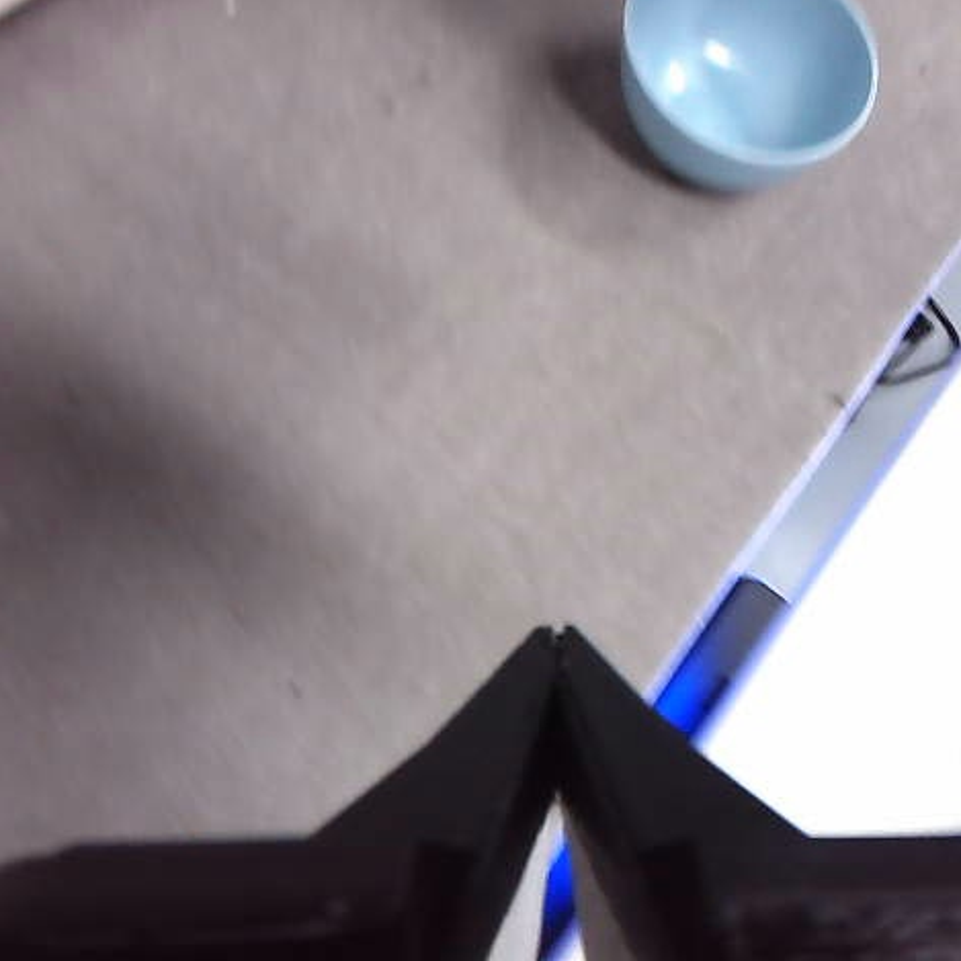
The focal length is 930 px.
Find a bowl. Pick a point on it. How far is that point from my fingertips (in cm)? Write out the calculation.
Where the fingertips would meet: pixel (561, 694), depth ≈ 12.3 cm
Bowl: pixel (748, 70), depth ≈ 47.7 cm
Ahead = object depth − fingertip depth = 47.7 − 12.3 = 35.4 cm
Right of the fingertips ≈ 9.8 cm
Down from the fingertips ≈ -23.4 cm
Distance = √(ahead² + right² + down²) = √(35.4² + 9.8² + (-23.4)²) = 43.6 cm
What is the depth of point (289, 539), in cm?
37.1
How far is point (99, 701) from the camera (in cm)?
34.1
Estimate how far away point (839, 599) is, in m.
0.410
